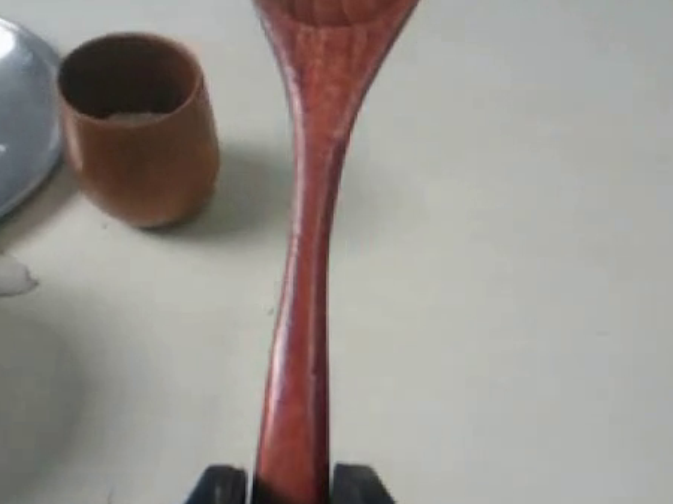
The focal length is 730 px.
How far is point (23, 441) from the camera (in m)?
0.32
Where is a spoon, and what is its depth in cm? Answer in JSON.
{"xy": [332, 39], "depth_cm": 12.9}
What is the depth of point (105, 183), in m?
0.34
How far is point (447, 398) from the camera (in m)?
0.34
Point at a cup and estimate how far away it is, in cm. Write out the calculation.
Position in the image: (142, 157)
Endpoints: (125, 34), (152, 226)
Size in the image = √((152 - 125)² + (226 - 34)²) = 194 px
True size ≈ 9.0 cm
Distance = focal length · true size / size in the image = 730 · 9.0 / 194 = 33.9 cm
